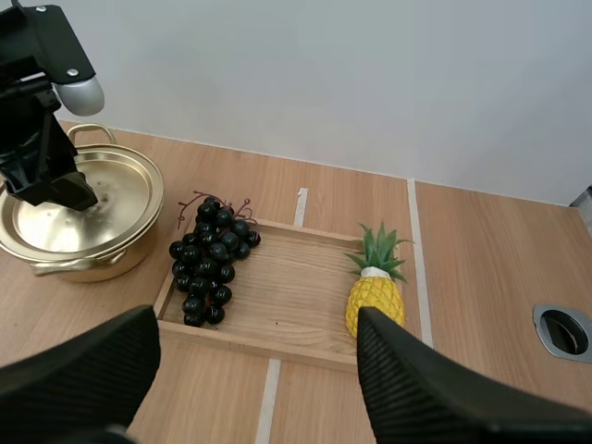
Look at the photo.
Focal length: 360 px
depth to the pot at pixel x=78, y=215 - 36.4 cm
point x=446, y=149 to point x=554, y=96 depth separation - 7.9 cm
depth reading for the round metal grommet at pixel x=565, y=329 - 43.1 cm
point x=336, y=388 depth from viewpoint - 35.9 cm
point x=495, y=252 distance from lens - 49.2 cm
